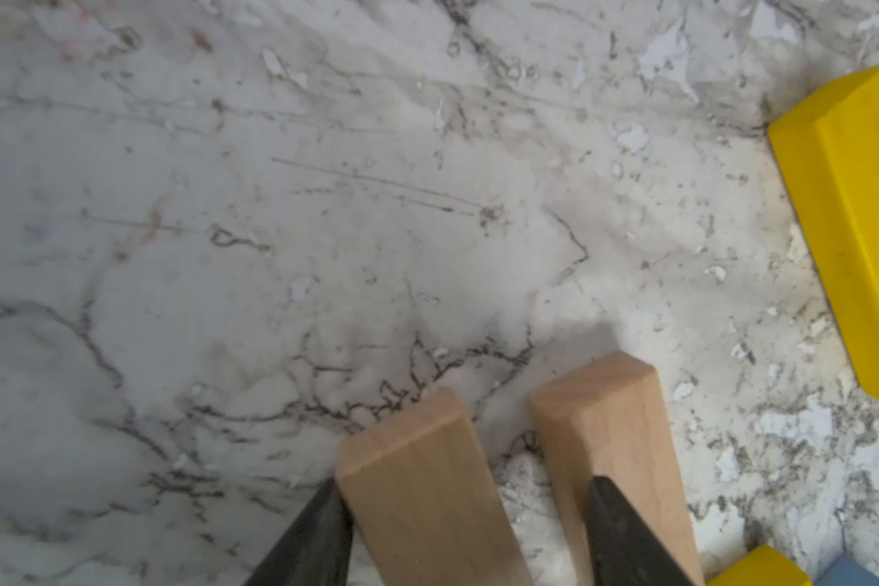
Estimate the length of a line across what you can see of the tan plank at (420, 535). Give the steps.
Real span ≈ 2.7 cm
Edges: (372, 556), (501, 503)
Apparent span = √((501 − 372)² + (556 − 503)²) = 139 px
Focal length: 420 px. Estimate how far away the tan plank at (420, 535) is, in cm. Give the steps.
Distance = focal length × real span / apparent span = 420 × 2.7 / 139 = 8.2 cm
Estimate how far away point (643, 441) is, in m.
0.10
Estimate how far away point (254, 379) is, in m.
0.09
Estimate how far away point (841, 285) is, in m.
0.12
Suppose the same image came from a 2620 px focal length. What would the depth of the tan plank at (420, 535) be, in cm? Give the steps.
Distance = focal length × real span / apparent span = 2620 × 2.7 / 139 = 50.9 cm
